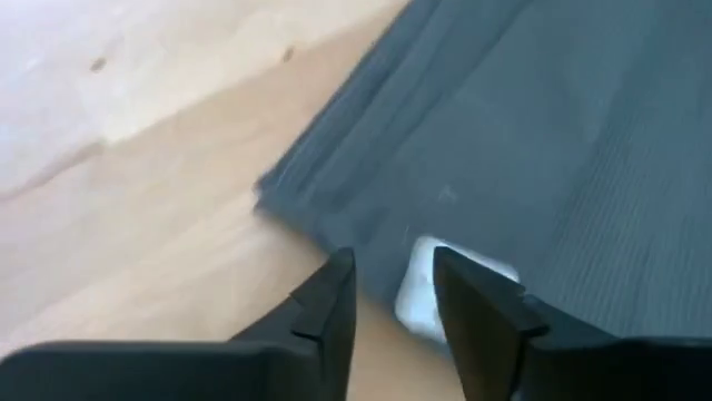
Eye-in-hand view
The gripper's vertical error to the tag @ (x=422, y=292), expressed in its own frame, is 3.5 cm down.
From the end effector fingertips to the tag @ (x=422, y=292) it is 5.4 cm.
